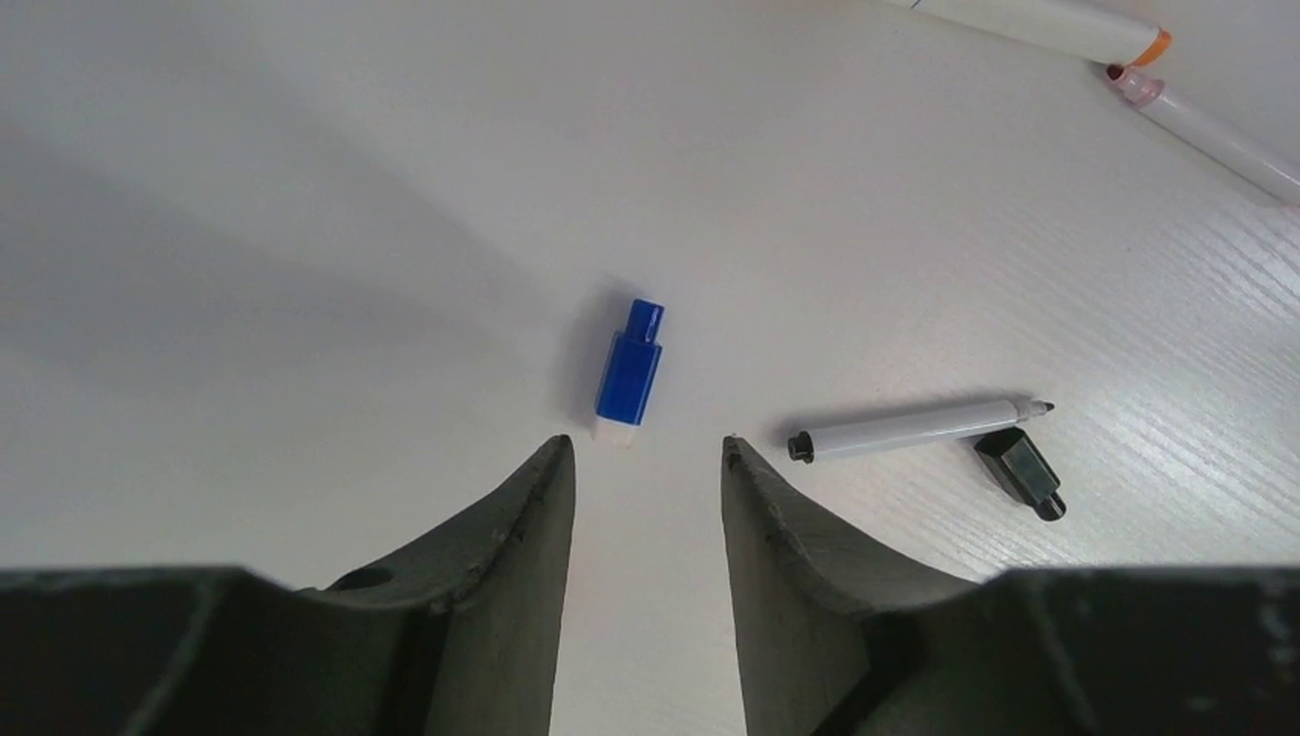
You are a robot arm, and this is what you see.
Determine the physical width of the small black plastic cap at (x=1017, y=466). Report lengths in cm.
1.5 cm

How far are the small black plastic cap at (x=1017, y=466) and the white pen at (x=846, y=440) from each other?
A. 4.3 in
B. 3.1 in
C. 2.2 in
C. 2.2 in

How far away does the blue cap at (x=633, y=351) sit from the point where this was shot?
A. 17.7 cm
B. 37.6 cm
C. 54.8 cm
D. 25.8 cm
A. 17.7 cm

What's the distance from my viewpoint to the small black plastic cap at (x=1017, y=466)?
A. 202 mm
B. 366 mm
A. 202 mm

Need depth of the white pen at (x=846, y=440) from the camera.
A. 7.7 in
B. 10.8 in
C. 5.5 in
A. 7.7 in

